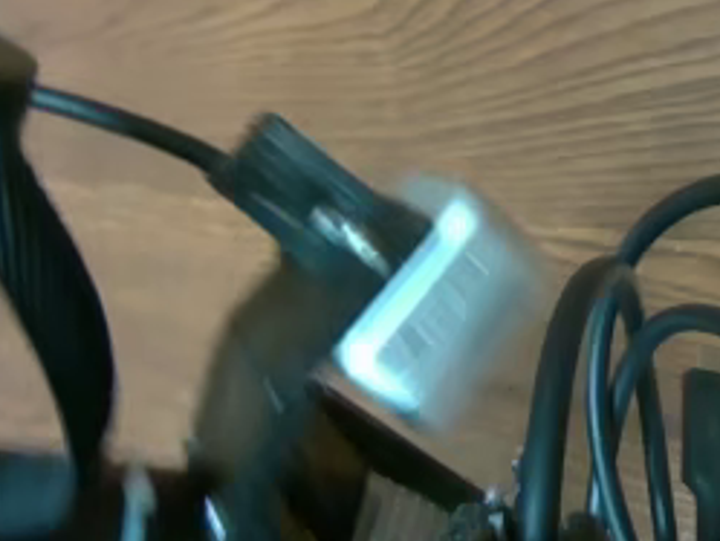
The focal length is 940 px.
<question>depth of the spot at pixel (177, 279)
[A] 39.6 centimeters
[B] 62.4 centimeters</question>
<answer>[B] 62.4 centimeters</answer>
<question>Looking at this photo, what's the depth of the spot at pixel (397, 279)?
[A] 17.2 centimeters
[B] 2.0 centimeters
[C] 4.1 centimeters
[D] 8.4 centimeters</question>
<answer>[A] 17.2 centimeters</answer>
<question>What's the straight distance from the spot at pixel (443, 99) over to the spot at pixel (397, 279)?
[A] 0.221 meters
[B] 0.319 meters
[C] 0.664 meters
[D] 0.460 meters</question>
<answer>[B] 0.319 meters</answer>
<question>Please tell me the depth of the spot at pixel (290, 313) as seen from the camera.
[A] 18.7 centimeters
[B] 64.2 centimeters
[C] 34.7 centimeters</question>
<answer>[A] 18.7 centimeters</answer>
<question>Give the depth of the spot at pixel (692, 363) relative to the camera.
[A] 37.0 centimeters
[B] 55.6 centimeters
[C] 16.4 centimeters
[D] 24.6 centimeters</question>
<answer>[A] 37.0 centimeters</answer>
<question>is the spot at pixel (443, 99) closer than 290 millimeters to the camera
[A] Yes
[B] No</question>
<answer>[B] No</answer>
